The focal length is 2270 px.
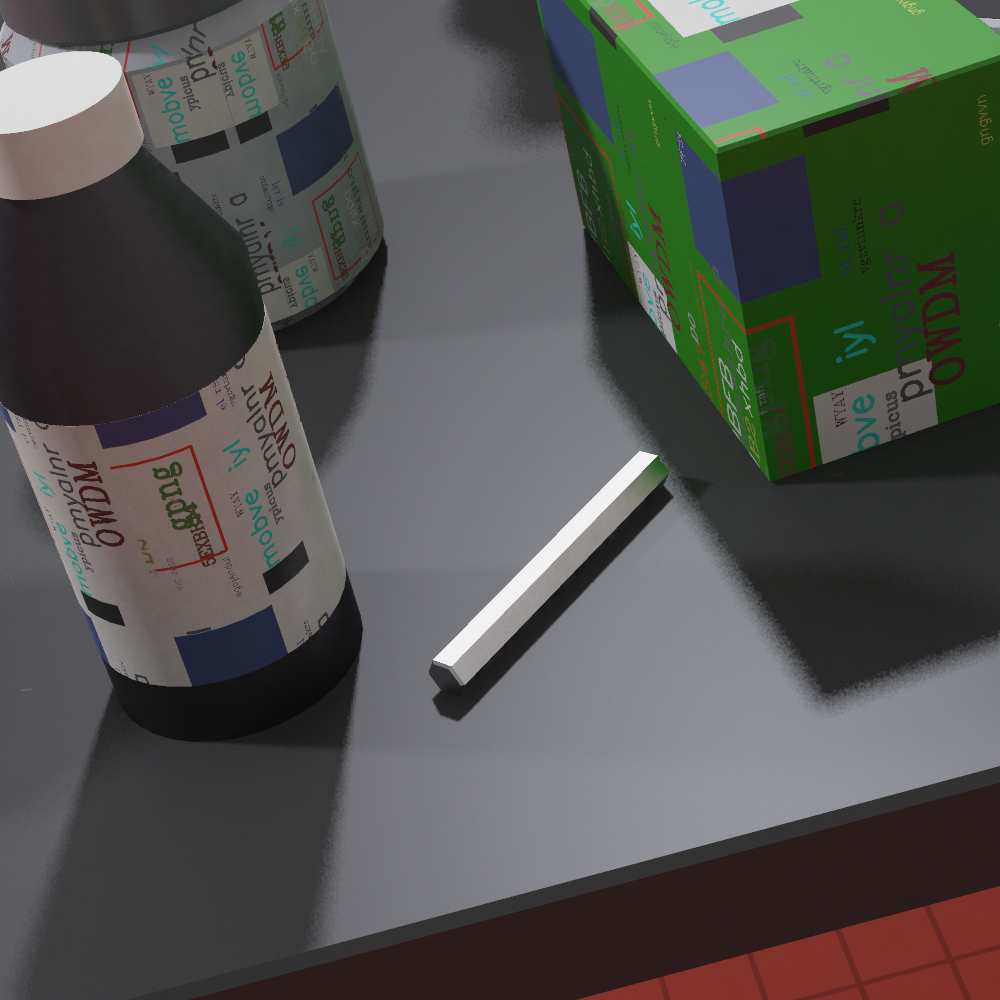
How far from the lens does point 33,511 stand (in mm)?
533

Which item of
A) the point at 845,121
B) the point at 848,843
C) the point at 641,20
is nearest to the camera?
the point at 848,843

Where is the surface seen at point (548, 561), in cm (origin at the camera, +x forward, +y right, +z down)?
(46.4, 1.0, 1.3)

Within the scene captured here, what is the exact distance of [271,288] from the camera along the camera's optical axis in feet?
1.85

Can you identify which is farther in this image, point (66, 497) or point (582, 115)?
point (582, 115)

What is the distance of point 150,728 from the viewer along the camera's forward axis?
18.04 inches

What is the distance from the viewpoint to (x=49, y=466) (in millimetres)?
419

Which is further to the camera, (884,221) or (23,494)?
(23,494)

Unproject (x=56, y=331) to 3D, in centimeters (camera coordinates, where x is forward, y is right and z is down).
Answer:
(39.9, -7.8, -3.0)

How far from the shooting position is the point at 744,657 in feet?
1.45

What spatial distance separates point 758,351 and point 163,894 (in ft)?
0.53

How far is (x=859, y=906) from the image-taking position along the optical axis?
41.6 cm

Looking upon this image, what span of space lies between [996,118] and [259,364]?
15.5 cm

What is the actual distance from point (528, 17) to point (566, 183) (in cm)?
11.0

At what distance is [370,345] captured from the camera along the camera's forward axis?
562 millimetres

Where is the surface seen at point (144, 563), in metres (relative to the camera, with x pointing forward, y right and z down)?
(0.426, -0.067, 0.012)

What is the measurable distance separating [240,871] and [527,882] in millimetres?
56

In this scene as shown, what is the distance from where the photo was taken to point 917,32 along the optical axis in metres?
0.46

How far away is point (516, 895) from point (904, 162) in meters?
0.16

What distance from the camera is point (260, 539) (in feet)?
1.42

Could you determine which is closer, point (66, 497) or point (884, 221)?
point (66, 497)

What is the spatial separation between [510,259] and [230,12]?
9.8cm

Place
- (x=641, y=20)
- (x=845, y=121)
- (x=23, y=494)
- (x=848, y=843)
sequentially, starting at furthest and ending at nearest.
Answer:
(x=23, y=494) → (x=641, y=20) → (x=845, y=121) → (x=848, y=843)
